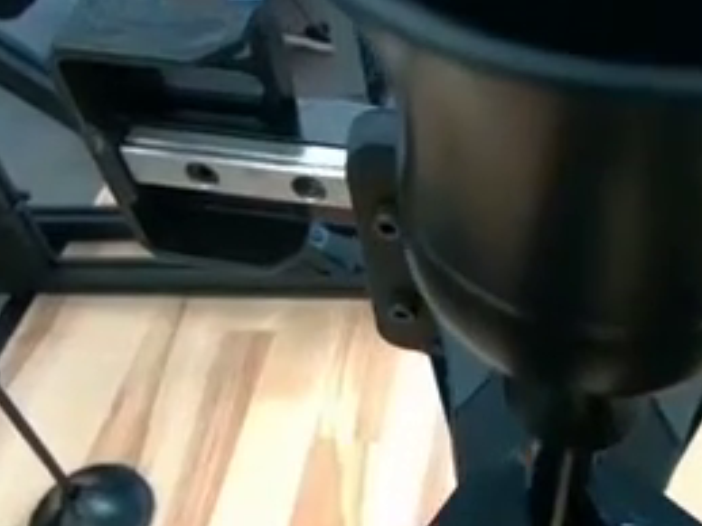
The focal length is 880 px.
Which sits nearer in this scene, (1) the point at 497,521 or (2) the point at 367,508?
(1) the point at 497,521

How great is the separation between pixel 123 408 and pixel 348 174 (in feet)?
1.430

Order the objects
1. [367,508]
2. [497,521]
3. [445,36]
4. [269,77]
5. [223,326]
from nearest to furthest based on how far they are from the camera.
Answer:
[445,36], [497,521], [269,77], [367,508], [223,326]

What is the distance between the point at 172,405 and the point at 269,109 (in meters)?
0.420

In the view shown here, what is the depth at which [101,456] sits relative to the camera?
53.0cm

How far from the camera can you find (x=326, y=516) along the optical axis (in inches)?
18.36

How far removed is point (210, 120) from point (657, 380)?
0.103 meters

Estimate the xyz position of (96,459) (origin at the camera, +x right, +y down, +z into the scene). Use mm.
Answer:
(-147, 116, 530)

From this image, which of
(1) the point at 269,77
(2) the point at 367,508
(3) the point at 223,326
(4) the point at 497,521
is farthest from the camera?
(3) the point at 223,326

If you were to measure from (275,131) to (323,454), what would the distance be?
363 millimetres

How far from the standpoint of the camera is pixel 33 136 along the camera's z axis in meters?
0.660

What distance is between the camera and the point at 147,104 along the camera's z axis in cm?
15.6

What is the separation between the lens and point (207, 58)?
0.146 meters

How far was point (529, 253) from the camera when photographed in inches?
2.74

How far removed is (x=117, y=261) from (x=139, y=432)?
14.4 centimetres

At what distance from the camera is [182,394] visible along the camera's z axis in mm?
553

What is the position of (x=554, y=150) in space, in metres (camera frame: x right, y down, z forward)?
(0.014, -0.008, 0.061)

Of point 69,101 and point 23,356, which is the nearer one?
point 69,101

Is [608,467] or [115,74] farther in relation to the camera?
[115,74]

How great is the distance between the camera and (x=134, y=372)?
57.6 cm

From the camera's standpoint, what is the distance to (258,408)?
531mm

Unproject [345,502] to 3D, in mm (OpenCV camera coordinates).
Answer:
(-2, 130, 470)

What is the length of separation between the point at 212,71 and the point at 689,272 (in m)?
0.099
